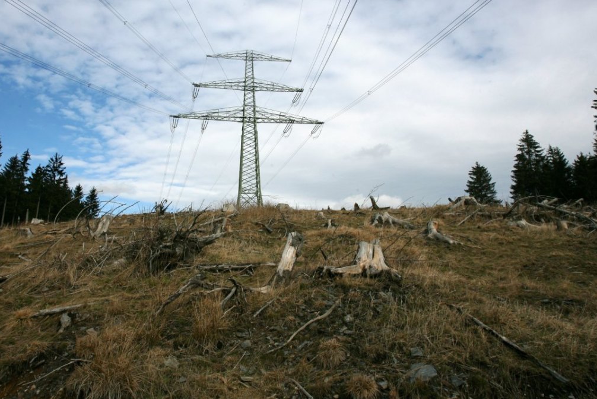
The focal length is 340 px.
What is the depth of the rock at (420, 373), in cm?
348.4
